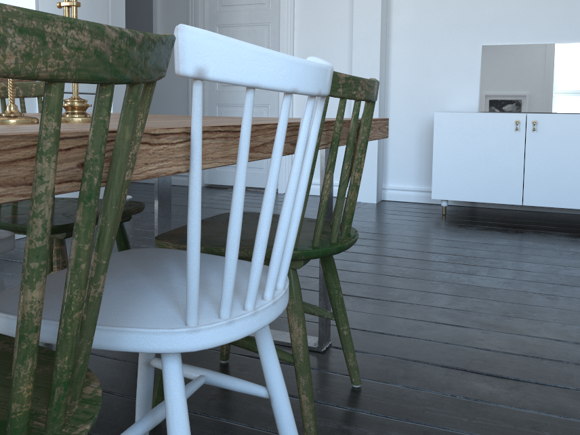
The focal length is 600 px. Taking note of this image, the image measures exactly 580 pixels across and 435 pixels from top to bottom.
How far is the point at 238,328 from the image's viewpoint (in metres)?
0.89

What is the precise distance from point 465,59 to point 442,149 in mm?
872

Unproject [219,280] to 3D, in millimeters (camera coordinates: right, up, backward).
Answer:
(-123, -109, -1066)

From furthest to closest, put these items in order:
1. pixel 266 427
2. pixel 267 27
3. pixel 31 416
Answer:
pixel 267 27 > pixel 266 427 > pixel 31 416

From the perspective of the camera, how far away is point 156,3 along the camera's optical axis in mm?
5414

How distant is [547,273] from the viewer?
2.79m

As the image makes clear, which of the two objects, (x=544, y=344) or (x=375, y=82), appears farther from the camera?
(x=544, y=344)

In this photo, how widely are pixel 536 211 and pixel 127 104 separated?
14.3 feet

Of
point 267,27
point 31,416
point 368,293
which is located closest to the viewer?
point 31,416

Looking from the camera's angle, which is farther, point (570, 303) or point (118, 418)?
point (570, 303)

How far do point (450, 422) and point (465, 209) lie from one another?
3.21m

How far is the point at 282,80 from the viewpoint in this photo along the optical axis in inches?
31.1

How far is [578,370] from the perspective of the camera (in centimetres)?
177

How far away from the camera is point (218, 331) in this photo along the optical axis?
2.83 feet

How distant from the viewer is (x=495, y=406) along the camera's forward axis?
5.12 ft

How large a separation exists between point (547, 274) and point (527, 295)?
1.22 ft

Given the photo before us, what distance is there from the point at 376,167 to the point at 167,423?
3966mm

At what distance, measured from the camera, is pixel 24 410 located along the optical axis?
0.51 meters

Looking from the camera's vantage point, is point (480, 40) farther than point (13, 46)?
Yes

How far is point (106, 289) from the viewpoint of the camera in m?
1.01

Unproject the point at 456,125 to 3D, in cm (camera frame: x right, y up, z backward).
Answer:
(114, 63, -405)

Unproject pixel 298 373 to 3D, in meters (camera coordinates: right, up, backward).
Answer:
(0.02, -0.33, -1.33)

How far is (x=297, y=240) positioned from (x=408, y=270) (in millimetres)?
1615
